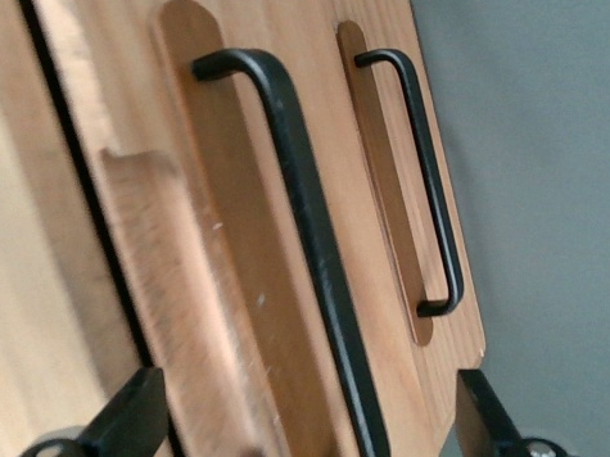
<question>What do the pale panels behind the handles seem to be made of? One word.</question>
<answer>Wood</answer>
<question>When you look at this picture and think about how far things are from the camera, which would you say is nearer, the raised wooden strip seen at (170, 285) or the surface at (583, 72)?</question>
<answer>raised wooden strip seen at (170, 285)</answer>
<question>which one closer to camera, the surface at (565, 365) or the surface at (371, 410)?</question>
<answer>surface at (371, 410)</answer>
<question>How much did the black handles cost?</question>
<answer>The photo can't show what the handles cost.</answer>
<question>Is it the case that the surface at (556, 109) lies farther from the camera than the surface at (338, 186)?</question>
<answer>yes</answer>
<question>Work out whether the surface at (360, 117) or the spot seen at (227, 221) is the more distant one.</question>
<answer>surface at (360, 117)</answer>
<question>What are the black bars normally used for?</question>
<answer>They are handles, normally gripped to pull something open.</answer>
